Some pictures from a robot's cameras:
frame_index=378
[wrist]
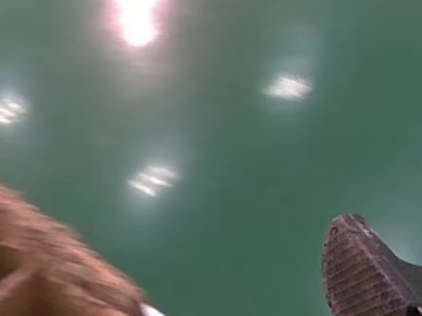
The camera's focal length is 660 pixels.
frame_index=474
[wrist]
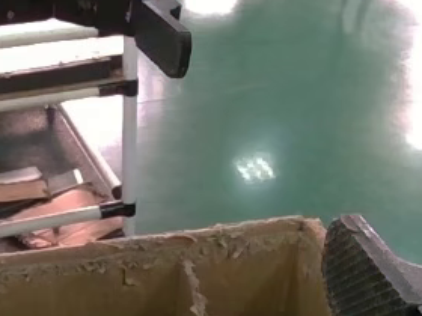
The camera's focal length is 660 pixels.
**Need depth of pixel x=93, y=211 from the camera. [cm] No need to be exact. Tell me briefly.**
The depth is 134 cm.

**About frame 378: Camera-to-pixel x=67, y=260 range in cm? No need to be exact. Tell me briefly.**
It's about 39 cm away.

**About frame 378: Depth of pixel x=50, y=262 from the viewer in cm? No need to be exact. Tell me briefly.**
Maybe 40 cm.

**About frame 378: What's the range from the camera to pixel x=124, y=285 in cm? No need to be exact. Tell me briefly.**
Close to 36 cm.

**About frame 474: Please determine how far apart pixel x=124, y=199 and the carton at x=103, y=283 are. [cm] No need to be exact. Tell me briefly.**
That's roughly 87 cm.

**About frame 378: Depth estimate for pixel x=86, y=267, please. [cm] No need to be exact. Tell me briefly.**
I'd say 38 cm.

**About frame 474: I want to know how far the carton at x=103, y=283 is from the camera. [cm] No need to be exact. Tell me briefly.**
About 49 cm.

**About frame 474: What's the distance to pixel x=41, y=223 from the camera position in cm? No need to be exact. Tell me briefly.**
Around 132 cm.

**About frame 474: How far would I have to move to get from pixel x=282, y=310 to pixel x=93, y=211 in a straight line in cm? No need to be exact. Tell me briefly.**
Roughly 84 cm in a straight line.

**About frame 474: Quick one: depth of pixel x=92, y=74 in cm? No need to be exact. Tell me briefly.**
117 cm from the camera.

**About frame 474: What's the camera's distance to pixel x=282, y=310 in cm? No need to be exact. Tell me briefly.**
Estimated at 55 cm.

